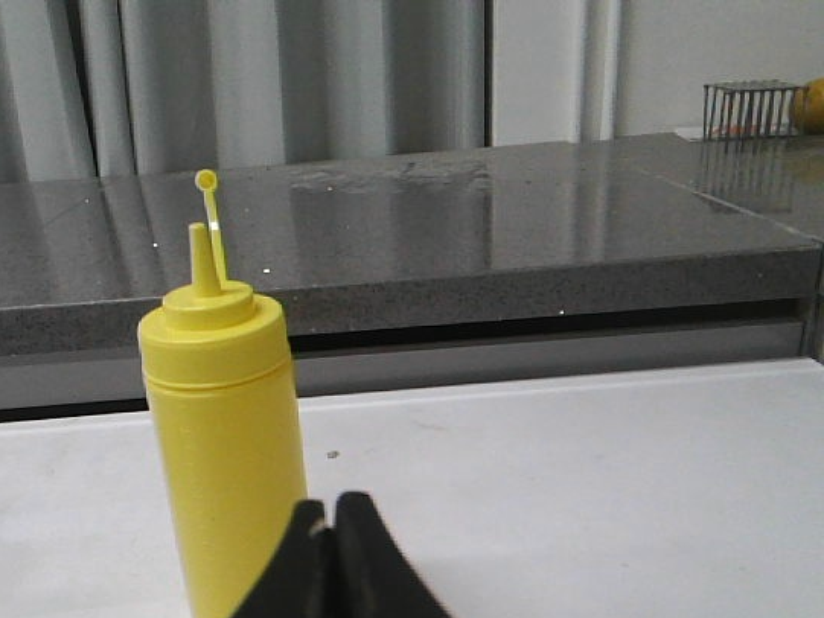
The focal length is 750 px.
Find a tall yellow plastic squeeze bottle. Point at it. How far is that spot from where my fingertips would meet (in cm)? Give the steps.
Where the fingertips would meet: pixel (351, 553), depth ~ 11.7 cm
Tall yellow plastic squeeze bottle: pixel (217, 358), depth ~ 29.3 cm
Ahead = object depth - fingertip depth = 29.3 - 11.7 = 17.6 cm
Right of the fingertips ~ -4.8 cm
Down from the fingertips ~ -2.8 cm
Straight-line distance = sqrt(ahead**2 + right**2 + down**2) = sqrt(17.6**2 + (-4.8)**2 + (-2.8)**2) = 18.5 cm
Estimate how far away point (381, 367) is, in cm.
61.3
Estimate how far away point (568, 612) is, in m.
0.36
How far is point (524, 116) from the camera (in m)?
1.11
